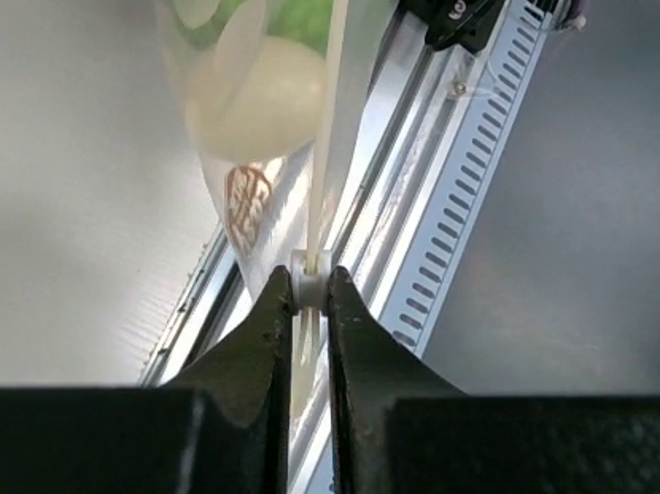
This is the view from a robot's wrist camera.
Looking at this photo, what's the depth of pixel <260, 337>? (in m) 0.100 metres
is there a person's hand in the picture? no, there isn't
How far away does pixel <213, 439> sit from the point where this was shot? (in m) 0.043 metres
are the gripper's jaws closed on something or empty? they're closed on a small whitish piece.
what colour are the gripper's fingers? black
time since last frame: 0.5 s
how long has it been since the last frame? it's been 0.5 s since the last frame.
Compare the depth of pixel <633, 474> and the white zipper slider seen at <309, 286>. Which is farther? The white zipper slider seen at <309, 286>
